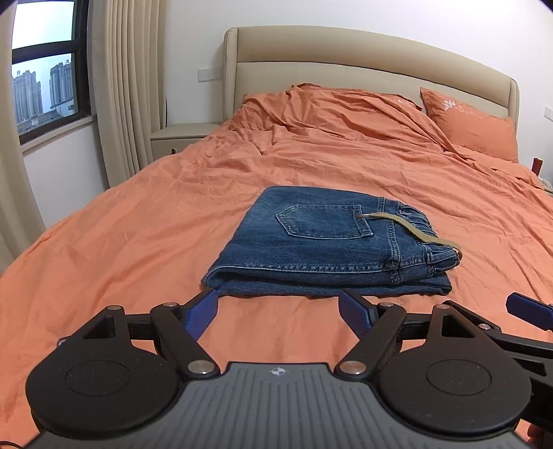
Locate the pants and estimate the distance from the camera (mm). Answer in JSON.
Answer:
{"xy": [332, 242], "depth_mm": 315}

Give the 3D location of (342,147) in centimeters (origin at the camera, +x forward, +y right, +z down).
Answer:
(75.3, 20.0, -25.3)

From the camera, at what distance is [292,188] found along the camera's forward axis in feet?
1.583

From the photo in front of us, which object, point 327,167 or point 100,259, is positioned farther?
point 327,167

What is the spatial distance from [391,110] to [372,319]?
1131mm

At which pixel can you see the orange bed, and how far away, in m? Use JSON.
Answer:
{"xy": [138, 242], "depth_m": 0.327}

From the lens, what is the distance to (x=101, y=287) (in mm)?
253

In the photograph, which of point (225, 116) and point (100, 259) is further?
point (225, 116)

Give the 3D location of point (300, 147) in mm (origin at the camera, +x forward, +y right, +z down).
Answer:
(764, 71, -251)

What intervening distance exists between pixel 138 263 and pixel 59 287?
0.126 meters

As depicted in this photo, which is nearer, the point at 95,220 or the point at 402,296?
the point at 402,296

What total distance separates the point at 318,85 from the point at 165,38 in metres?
1.118

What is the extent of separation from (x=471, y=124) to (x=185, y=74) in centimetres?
175.1

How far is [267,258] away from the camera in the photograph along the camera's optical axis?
0.297m

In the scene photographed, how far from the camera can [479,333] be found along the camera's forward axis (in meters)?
0.063

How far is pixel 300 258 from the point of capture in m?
0.297

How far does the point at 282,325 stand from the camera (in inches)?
9.84

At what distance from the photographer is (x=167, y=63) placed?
1369 millimetres

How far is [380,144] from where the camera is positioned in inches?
34.55

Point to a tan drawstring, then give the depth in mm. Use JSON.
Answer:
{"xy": [411, 230], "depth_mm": 336}
